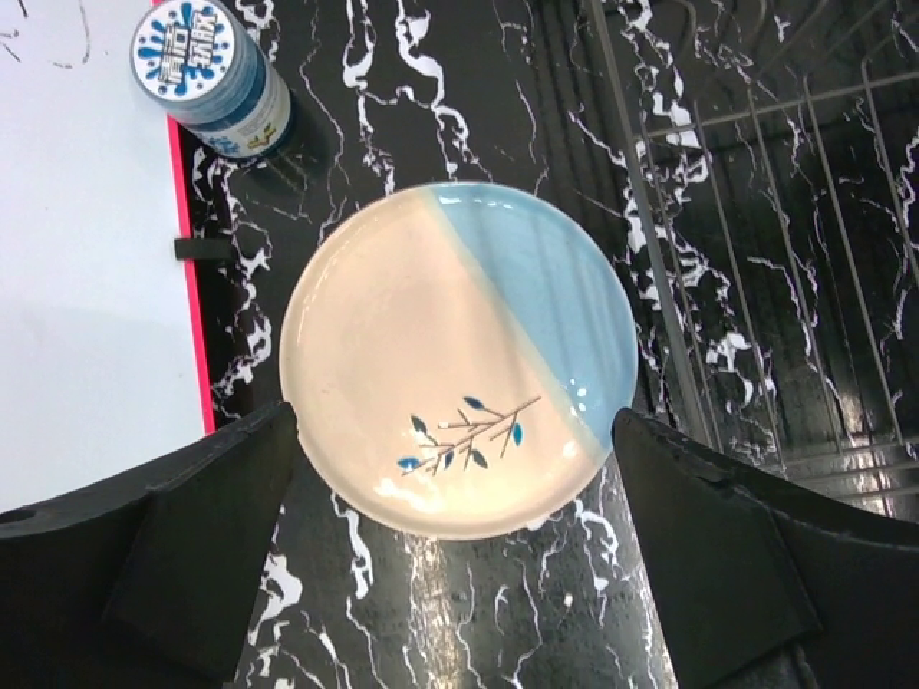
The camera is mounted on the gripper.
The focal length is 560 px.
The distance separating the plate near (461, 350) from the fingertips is 18.3 centimeters.
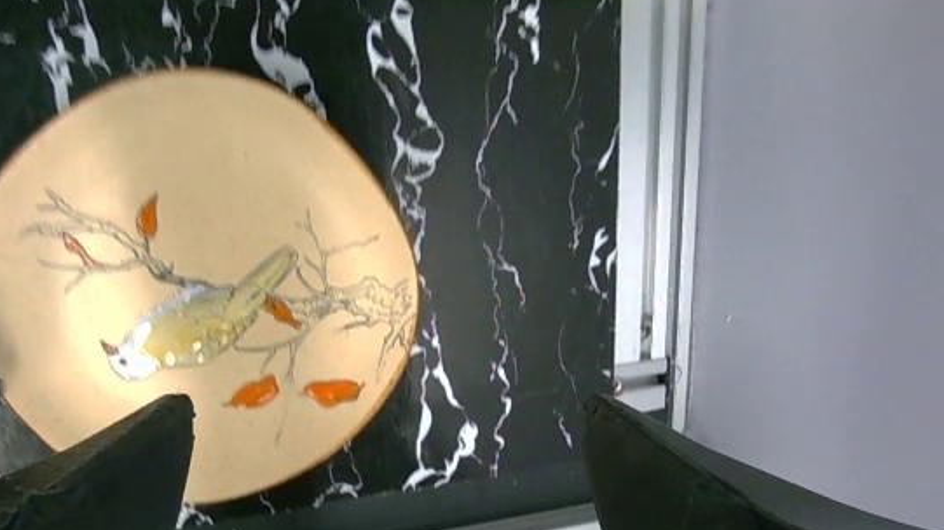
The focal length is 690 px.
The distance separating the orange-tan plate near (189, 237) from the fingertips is 20.8 centimeters.
